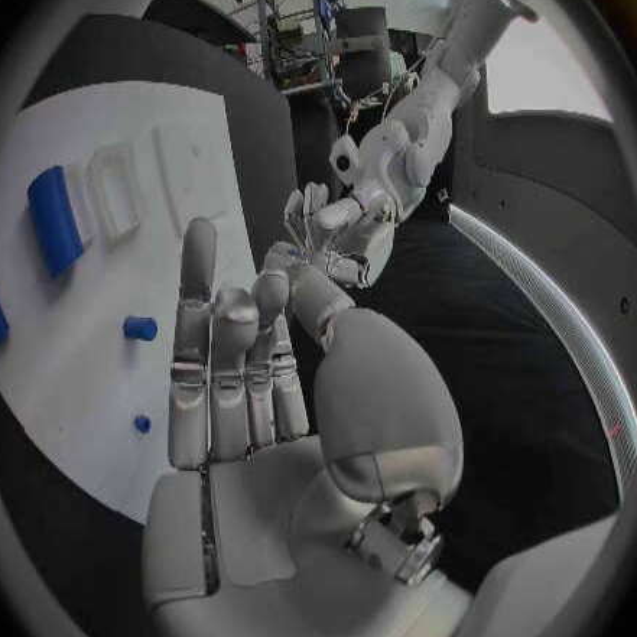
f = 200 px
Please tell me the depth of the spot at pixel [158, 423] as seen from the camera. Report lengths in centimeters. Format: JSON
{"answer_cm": 15.5}
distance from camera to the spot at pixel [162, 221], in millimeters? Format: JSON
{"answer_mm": 163}
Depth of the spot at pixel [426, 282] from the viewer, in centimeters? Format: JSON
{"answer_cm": 135.5}
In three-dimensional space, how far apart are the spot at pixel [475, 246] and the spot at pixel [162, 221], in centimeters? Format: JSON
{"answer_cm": 271.4}
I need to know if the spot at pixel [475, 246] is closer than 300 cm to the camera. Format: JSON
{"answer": true}
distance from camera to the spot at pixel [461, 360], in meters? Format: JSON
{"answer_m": 0.840}
